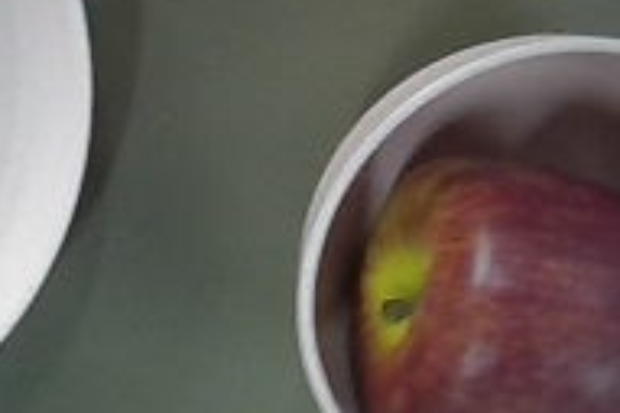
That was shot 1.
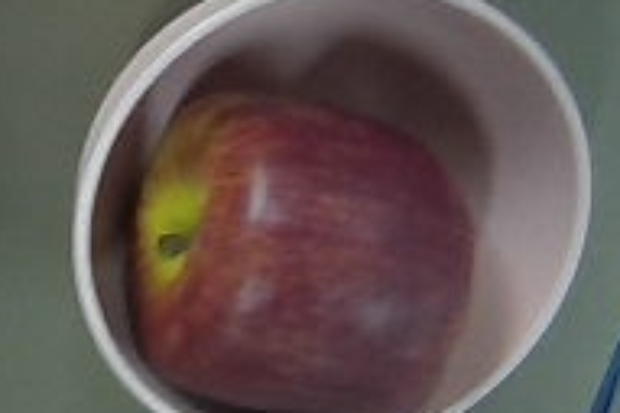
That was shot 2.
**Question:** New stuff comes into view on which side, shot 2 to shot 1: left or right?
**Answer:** left

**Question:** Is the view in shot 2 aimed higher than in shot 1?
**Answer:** no

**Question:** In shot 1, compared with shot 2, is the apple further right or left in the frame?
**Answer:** right

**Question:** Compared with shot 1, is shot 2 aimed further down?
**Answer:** yes

